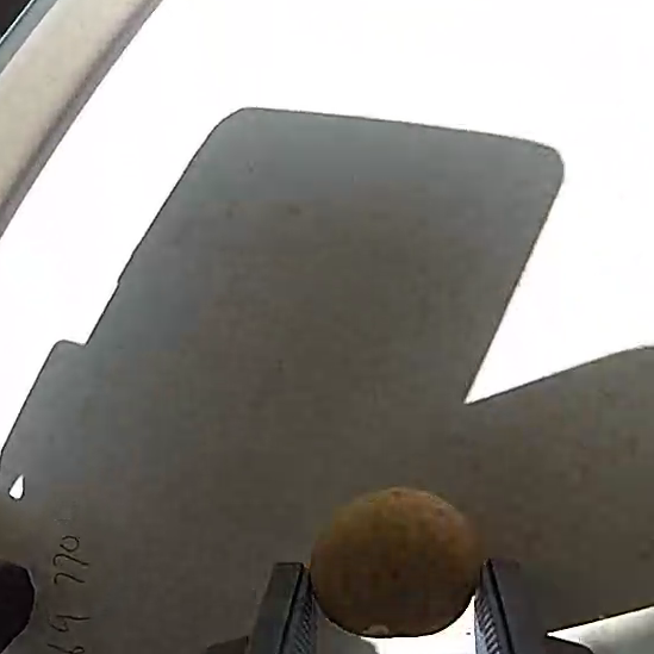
Give the depth of the green-brown round fruit at column 398, row 559 relative to the camera. A rough figure will do.
Answer:
0.11 metres
How far should the jaws open to grab the green-brown round fruit at column 398, row 559? A rough figure will do.
Answer:
0.03 metres
